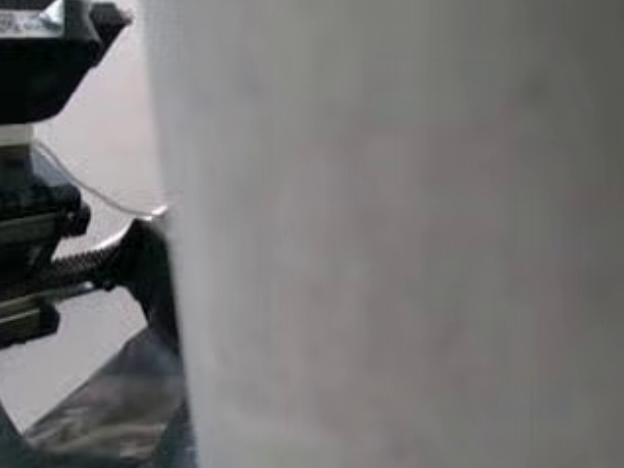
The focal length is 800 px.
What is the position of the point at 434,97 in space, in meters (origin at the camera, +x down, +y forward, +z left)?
(-0.008, 0.047, -0.007)

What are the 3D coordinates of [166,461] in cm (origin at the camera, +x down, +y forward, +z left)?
(2.1, 7.4, 1.3)

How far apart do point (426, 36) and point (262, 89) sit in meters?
0.011

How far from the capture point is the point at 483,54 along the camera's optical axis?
0.149ft

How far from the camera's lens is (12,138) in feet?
0.822

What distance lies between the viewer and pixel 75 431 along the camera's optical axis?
28.0 cm

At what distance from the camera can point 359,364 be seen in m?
0.053

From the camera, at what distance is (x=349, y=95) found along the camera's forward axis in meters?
0.049

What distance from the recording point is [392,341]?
0.052 m

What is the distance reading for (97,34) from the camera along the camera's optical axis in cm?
22.7

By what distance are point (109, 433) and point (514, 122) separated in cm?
25.7

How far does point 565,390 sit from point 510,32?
0.074 ft

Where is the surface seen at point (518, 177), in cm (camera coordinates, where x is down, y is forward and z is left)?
(-0.3, 4.6, -1.2)

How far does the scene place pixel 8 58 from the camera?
0.220 m

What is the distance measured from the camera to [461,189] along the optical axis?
4.8cm

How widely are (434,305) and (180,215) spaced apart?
2.2 centimetres
